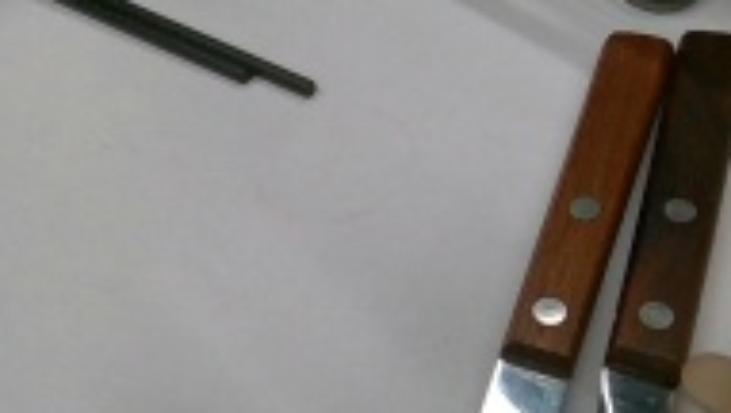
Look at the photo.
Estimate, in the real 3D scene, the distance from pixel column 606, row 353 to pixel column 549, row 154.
approx. 57 mm
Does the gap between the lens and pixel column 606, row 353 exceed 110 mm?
yes
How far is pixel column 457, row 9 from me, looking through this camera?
approx. 237 mm
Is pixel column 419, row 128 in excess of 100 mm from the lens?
yes
